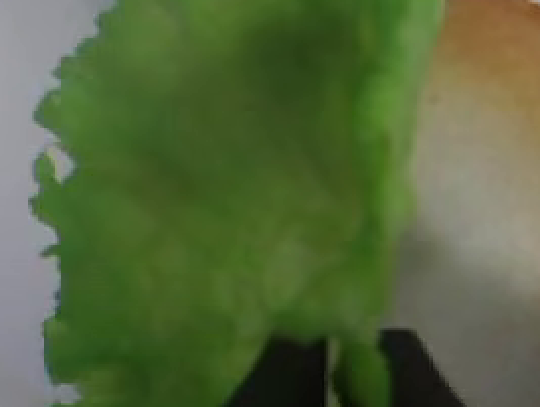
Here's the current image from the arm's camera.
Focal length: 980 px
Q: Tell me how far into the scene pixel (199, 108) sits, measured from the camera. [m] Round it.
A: The camera is 0.15 m from pixel (199, 108).
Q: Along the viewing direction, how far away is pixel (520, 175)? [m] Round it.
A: Roughly 0.13 m.
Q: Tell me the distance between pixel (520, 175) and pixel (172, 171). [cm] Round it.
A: ~5 cm
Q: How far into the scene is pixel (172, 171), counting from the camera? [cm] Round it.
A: I'd estimate 15 cm.
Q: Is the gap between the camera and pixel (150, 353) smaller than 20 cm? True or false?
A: true
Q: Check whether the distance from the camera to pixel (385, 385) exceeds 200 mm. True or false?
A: false
